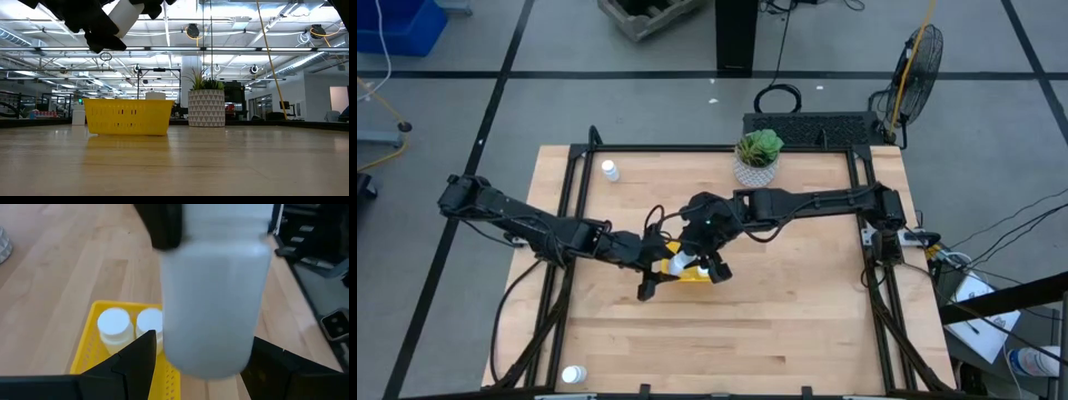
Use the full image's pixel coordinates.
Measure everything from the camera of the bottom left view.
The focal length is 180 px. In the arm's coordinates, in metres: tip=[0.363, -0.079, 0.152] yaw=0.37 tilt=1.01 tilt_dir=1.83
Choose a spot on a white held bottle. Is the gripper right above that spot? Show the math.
White held bottle: pixel (215, 297)
Going straight down, the gripper lands at: (192, 334)
Offset right in the image ≈ -0.007 m (as if seen from straight overhead; perspective puts the point's pixel right of the landing spot)
Offset up in the image ≈ -0.016 m (as if seen from straight overhead; perspective puts the point's pixel above the landing spot)
Image right, in the arm's axes = (cos(yaw), sin(yaw)) = (cos(0.37), sin(0.37)) = (0.932, 0.362)
Image up, in the arm's axes = (-sin(yaw), cos(yaw)) = (-0.362, 0.932)
Move = offset right · image right + offset up · image up = -0.007 · (0.932, 0.362) + (-0.016) · (-0.362, 0.932) = (-0.001, -0.017) m
Goal = tip + move = (0.363, -0.079) + (-0.001, -0.017) = (0.362, -0.096) m
Length of the move = √((-0.001)² + (-0.017)²) = 0.017 m
Lined up (within 0.02 m)? 0.017 < 0.02, so yes
